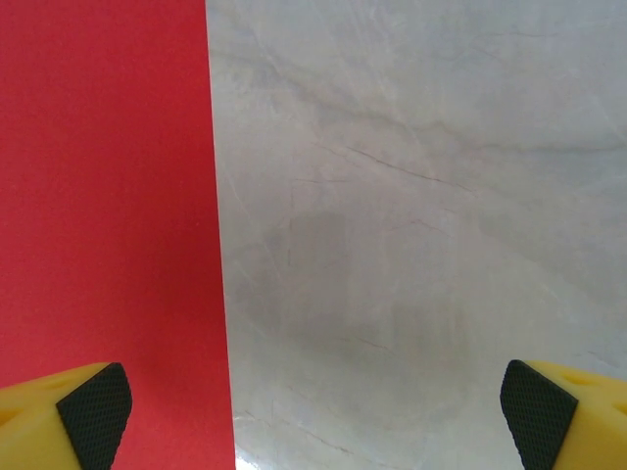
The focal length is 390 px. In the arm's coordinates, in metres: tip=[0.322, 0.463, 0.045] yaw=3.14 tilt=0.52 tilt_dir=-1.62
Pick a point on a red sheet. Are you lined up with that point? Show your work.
Red sheet: at (112, 276)
Where the gripper would land: (312, 353)
Gap right in the image ≈ -0.063 m
Gap up in the image ≈ 0.025 m
Image right, in the arm's axes = (cos(yaw), sin(yaw)) = (cos(3.14), sin(3.14)) = (-1.000, 0.002)
Image up, in the arm's axes = (-sin(yaw), cos(yaw)) = (-0.002, -1.000)
Move = gap right · image right + gap up · image up = -0.063 · (-1.000, 0.002) + 0.025 · (-0.002, -1.000) = (0.063, -0.025) m
Goal = tip + move = (0.322, 0.463) + (0.063, -0.025) = (0.385, 0.438) m
Distance to move = √(0.063² + (-0.025)²) = 0.068 m
Lined up (within 0.02 m)? 0.068 ≥ 0.02, so no
